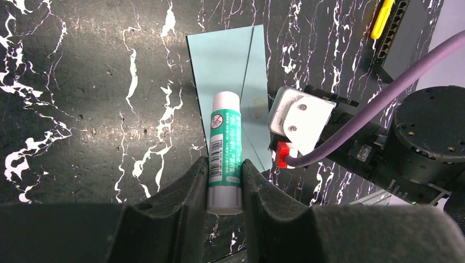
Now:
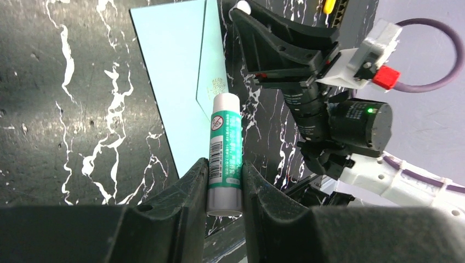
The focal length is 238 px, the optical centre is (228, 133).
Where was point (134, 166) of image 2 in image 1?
[176, 174]
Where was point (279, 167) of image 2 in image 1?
[315, 191]
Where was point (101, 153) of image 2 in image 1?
[149, 159]
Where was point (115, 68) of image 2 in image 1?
[170, 85]
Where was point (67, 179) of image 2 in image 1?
[120, 179]
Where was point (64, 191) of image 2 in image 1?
[116, 189]
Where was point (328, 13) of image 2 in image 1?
[375, 38]
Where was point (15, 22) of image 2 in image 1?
[99, 46]
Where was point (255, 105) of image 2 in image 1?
hidden
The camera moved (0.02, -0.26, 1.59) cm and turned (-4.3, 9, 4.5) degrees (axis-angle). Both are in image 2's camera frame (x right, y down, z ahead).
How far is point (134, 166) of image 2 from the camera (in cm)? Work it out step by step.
Same point in image 1: (176, 174)
Lens distortion: small
Without the rotation = (176, 174) rotated by (4.3, -9, -4.5) degrees = (139, 163)
Disparity in x = 139 - 134 = 5 px, too small to triangulate
Estimated depth ≈ 27.5 cm
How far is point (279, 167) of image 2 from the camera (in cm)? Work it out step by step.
Same point in image 1: (315, 191)
Lens distortion: small
Without the rotation = (315, 191) rotated by (4.3, -9, -4.5) degrees = (277, 165)
Disparity in x = 277 - 279 = -2 px, too small to triangulate
Estimated depth ≈ 52.3 cm
